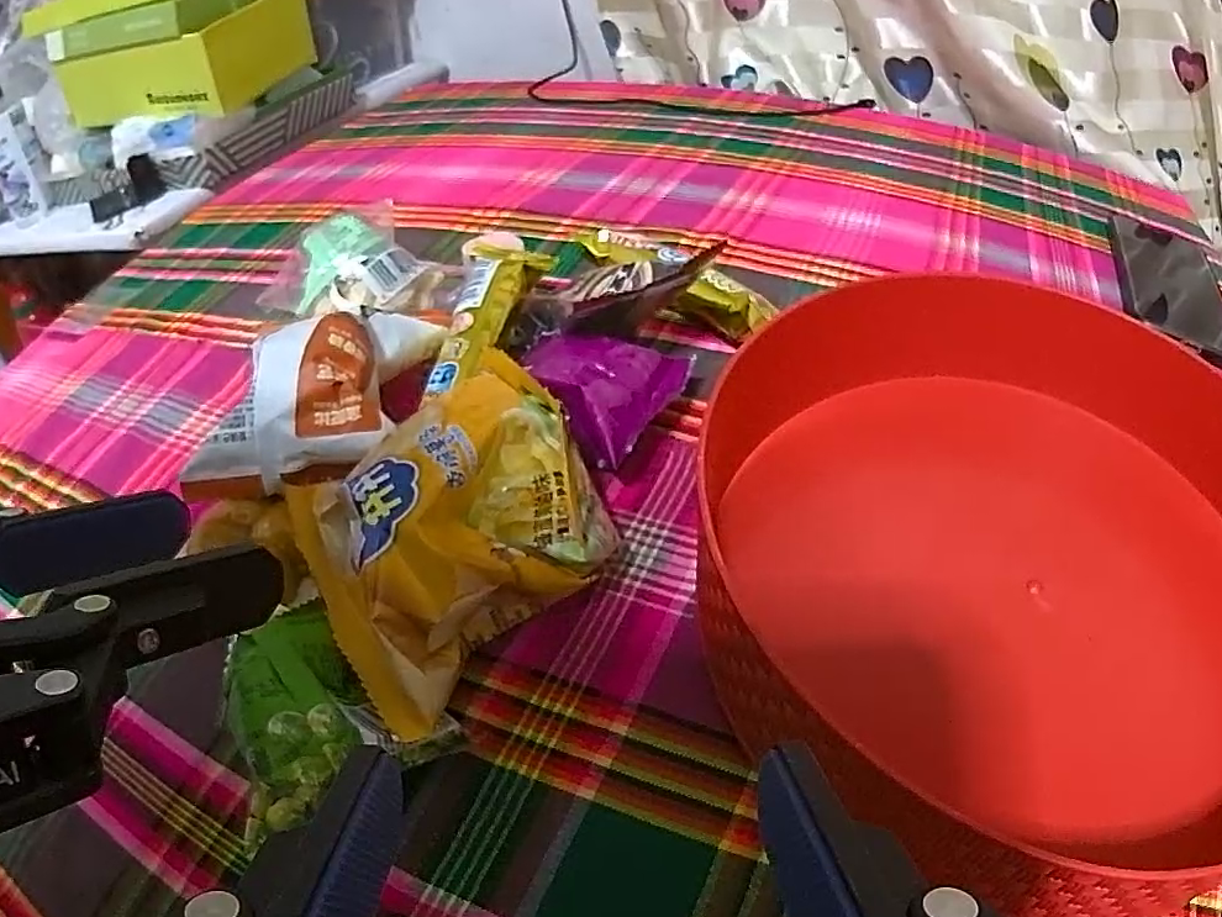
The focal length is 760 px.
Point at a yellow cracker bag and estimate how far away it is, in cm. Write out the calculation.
Location: (470, 520)
Edge pixels: (334, 628), (579, 459)
Size in the image = sqrt((579 - 334)^2 + (628 - 459)^2) = 298 px
True size: about 8.1 cm
Depth = focal length * true size / size in the image = 760 * 8.1 / 298 = 20.7 cm
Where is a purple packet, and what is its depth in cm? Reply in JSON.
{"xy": [609, 386], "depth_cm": 24.8}
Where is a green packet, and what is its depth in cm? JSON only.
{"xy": [293, 699], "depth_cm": 17.2}
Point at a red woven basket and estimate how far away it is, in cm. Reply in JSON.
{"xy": [951, 860], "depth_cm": 12.8}
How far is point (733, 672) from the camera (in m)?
0.170
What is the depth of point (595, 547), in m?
0.194
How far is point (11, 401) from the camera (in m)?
0.363
